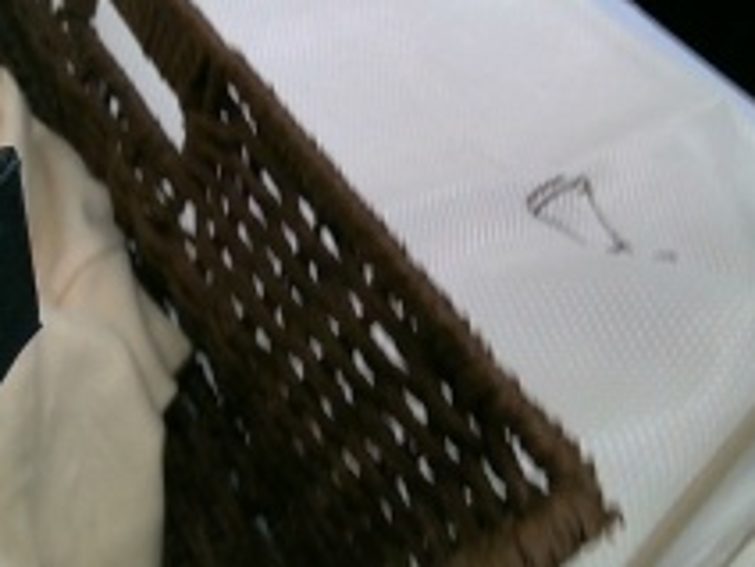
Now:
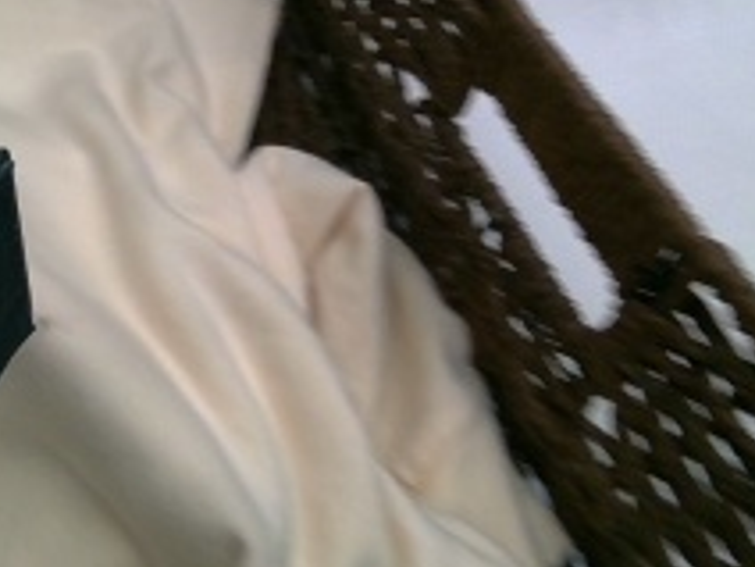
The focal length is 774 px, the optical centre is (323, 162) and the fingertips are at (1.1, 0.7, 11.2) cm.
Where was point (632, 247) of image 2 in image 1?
[185, 69]
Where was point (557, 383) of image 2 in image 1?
[161, 207]
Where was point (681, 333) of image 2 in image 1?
[221, 124]
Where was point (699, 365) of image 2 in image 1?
[233, 145]
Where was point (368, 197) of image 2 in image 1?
[10, 84]
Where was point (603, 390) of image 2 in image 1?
[187, 196]
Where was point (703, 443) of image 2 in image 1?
[243, 207]
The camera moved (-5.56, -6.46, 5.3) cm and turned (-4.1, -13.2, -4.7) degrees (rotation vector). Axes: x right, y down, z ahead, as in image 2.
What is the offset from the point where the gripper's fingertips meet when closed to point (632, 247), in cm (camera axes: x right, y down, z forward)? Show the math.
In image 1: (185, 69)
Lens distortion: small
Without the rotation = (185, 69) rotated by (4.1, 13.2, 4.7) degrees = (374, 10)
Shift in x = 374 - 632 = -258 px
Pixels from centre = 374 - 323 = 51 px
Depth = (focal length * move right - pixels from centre * move ahead) / shift = (774 * (-5.56) - 51 * 5.3) / (-258) = (-4303.44 - 270.3) / (-258) = -4573.74 / (-258) = 17.7 cm
Right of the camera = (x - centre x) * depth / focal length = (632 - 323) * 17.7 / 774 = 7.1 cm
Down from the camera = (y - centre y) * depth / focal length = (247 - 162) * 17.7 / 774 = 1.9 cm
Offset = (right, down, depth) - fingertips = (7.1, 1.9, 17.7) - (1.1, 0.7, 11.2) = (6.0, 1.2, 6.5) cm
Would closing now pinch that exact spot? no
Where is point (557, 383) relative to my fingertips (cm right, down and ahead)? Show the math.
In image 1: (161, 207)
Lens distortion: small
Without the rotation = (161, 207) rotated by (4.1, 13.2, 4.7) degrees = (341, 145)
Shift in y = 145 - 383 = -238 px
Pixels from centre = 145 - 162 = -17 px
Depth = (focal length * move down - pixels from centre * move ahead) / shift = (774 * (-6.46) - (-17) * 5.3) / (-238) = (-5000.04 - (-90.1)) / (-238) = -4909.94 / (-238) = 20.6 cm
Right of the camera = (x - centre x) * depth / focal length = (557 - 323) * 20.6 / 774 = 6.2 cm
Down from the camera = (y - centre y) * depth / focal length = (383 - 162) * 20.6 / 774 = 5.9 cm
Offset = (right, down, depth) - fingertips = (6.2, 5.9, 20.6) - (1.1, 0.7, 11.2) = (5.1, 5.2, 9.4) cm
Would closing now pinch that exact spot? no
